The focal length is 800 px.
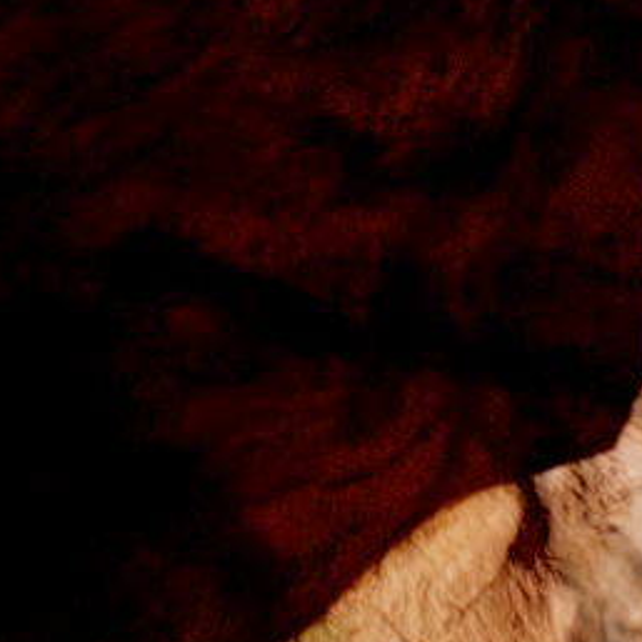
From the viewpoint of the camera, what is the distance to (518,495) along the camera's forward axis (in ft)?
11.7

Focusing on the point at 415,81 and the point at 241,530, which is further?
the point at 415,81

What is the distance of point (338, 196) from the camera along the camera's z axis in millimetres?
4064

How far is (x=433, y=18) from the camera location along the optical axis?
4.25 metres

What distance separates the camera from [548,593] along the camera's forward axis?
3412 mm

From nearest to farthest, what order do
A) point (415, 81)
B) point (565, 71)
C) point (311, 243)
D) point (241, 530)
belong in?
point (241, 530) < point (311, 243) < point (415, 81) < point (565, 71)

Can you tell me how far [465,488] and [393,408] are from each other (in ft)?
1.58

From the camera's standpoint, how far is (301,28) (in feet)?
12.9

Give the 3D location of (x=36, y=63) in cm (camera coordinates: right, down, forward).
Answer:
(-120, -109, 345)

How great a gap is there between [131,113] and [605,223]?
108 inches

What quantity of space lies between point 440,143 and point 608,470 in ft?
6.35

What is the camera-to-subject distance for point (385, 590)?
3.24 meters

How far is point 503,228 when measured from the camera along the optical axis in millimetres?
4612

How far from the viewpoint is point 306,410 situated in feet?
11.1

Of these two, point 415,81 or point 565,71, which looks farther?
point 565,71

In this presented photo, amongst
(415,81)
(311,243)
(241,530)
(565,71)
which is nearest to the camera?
(241,530)

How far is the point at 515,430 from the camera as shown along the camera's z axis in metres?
3.74

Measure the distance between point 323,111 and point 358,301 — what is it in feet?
3.19

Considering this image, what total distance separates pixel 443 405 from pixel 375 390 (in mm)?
335

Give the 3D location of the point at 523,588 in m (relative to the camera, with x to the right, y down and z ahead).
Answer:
(0.88, 1.16, 3.40)

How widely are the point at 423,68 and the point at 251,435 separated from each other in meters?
2.24

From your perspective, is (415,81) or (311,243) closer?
(311,243)

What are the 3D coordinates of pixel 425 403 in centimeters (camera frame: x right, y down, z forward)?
(48, 37, 355)
